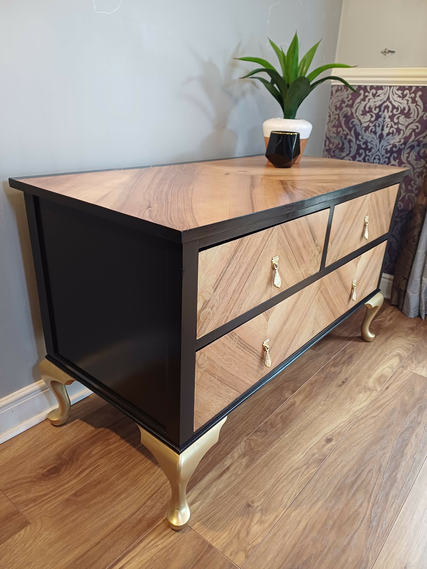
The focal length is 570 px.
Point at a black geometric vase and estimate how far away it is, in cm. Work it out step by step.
Pixel: (283, 148)
Endpoints: (278, 167), (287, 132)
Size in pixels = √((287 − 278)² + (167 − 132)²) = 36 px
Actual size ≈ 9.7 cm
Depth = focal length × actual size / size in pixels = 570 × 9.7 / 36 = 153.6 cm
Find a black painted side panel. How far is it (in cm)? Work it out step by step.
Pixel: (109, 303)
Endpoints: (70, 208), (164, 426)
Size in pixels = √((164 − 70)² + (426 − 208)²) = 237 px
Actual size ≈ 49.3 cm
Depth = focal length × actual size / size in pixels = 570 × 49.3 / 237 = 118.6 cm
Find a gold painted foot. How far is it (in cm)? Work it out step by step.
Pixel: (180, 469)
Endpoints: (172, 527), (217, 422)
Size in pixels = √((217 − 172)² + (527 − 422)²) = 114 px
Actual size ≈ 23.6 cm
Depth = focal length × actual size / size in pixels = 570 × 23.6 / 114 = 118.0 cm
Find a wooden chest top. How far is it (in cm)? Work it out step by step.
Pixel: (207, 189)
Endpoints: (14, 187), (403, 169)
Size in pixels = √((403 − 14)² + (187 − 169)²) = 389 px
Actual size ≈ 85.8 cm
Depth = focal length × actual size / size in pixels = 570 × 85.8 / 389 = 125.7 cm
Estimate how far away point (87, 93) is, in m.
1.379
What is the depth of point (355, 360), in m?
1.882
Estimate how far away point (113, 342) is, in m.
1.221
